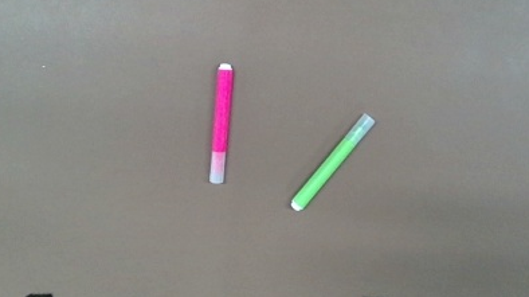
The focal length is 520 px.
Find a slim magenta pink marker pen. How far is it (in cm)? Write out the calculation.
Position in the image: (224, 71)
Endpoints: (217, 183), (226, 64)
Size in the image = sqrt((226 - 217)^2 + (183 - 64)^2) = 119 px
Physical size: about 13.5 cm
Distance = focal length * physical size / size in the image = 520 * 13.5 / 119 = 59.0 cm
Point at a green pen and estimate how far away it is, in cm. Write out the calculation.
Position in the image: (347, 145)
Endpoints: (293, 209), (370, 117)
Size in the image = sqrt((370 - 293)^2 + (209 - 117)^2) = 120 px
Physical size: about 13.4 cm
Distance = focal length * physical size / size in the image = 520 * 13.4 / 120 = 58.1 cm
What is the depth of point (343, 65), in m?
0.578
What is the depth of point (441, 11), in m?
0.569
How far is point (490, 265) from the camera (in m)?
0.600
